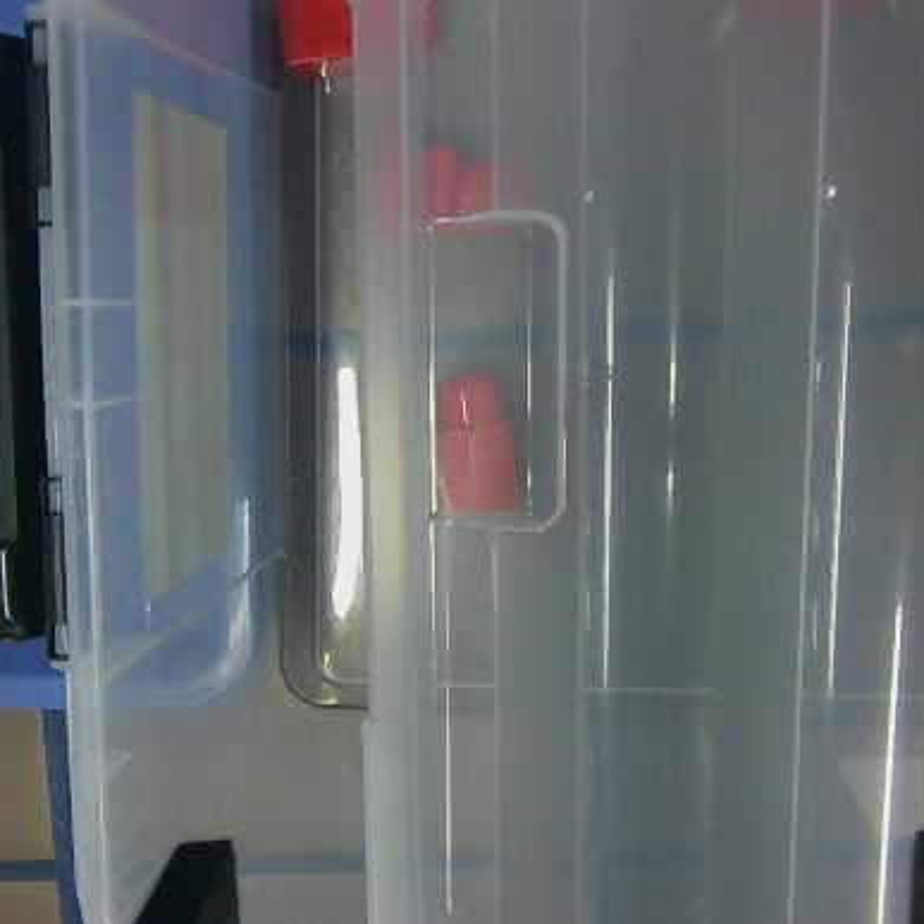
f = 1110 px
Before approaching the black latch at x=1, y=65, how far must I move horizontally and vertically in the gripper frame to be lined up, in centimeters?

Left: 15cm, up: 15cm

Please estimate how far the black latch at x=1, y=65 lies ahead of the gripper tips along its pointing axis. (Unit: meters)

0.16m

